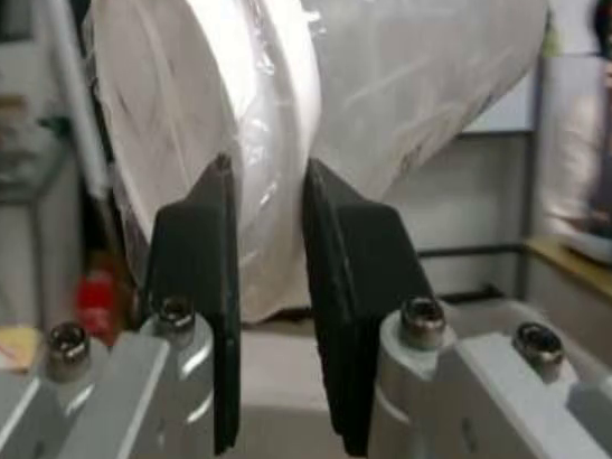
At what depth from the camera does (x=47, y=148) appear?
186.4cm

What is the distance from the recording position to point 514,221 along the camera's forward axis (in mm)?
3119

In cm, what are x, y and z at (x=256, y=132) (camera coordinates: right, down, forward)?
(-1.1, -1.7, 12.3)

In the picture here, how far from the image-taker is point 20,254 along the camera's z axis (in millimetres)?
1559

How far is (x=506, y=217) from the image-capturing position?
10.159ft

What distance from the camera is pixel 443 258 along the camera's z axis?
9.893 feet

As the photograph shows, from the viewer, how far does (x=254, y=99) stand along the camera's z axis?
12.2cm

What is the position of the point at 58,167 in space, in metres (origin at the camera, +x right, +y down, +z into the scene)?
(-0.941, -0.175, 1.944)

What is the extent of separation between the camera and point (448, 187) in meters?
2.938

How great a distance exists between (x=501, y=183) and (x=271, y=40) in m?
3.085

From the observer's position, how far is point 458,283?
304.9 centimetres

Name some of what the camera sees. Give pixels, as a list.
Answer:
- clear plastic cup [355, 53]
